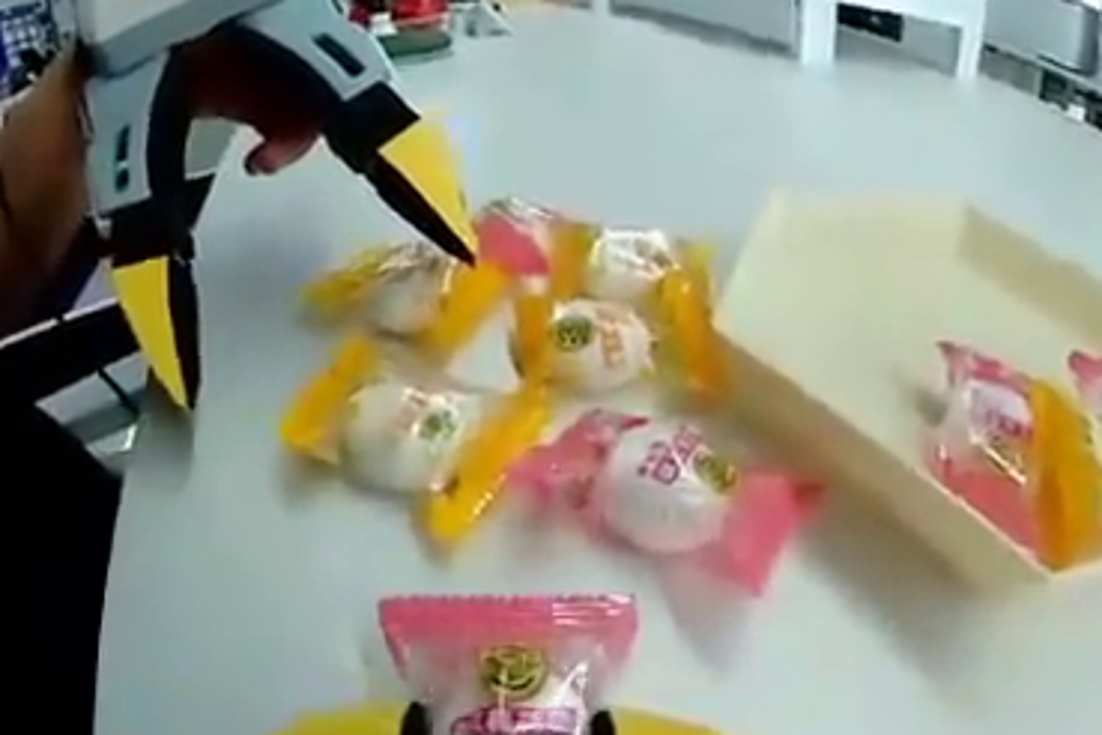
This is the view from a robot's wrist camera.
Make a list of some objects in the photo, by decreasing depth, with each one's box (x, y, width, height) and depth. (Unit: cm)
1. yellow candy packet: [305, 242, 203, 120], 21.7 cm
2. yellow candy packet: [281, 335, 269, 212], 16.3 cm

